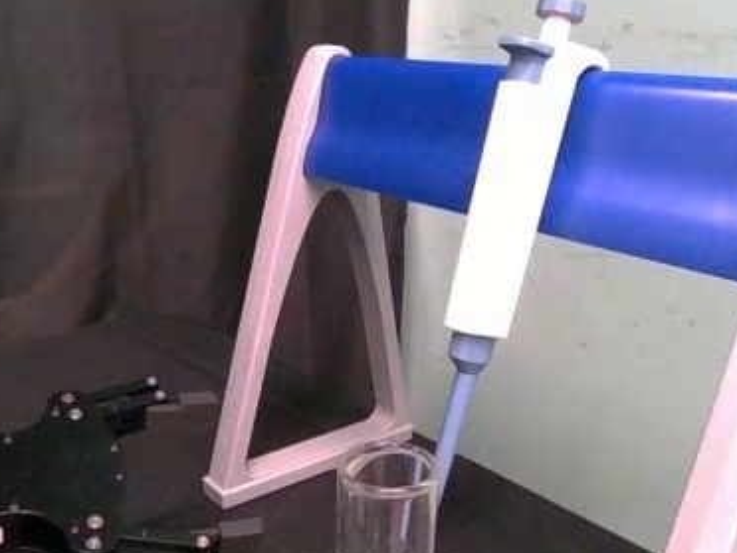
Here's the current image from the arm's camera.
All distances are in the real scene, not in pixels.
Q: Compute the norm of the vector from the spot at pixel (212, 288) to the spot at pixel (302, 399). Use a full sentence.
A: A string stretched from the spot at pixel (212, 288) to the spot at pixel (302, 399) would measure 9.5 inches.
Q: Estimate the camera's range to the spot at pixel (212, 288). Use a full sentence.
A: The depth at the spot at pixel (212, 288) is 32.7 inches.
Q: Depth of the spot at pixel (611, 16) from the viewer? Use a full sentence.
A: The depth at the spot at pixel (611, 16) is 28.9 inches.
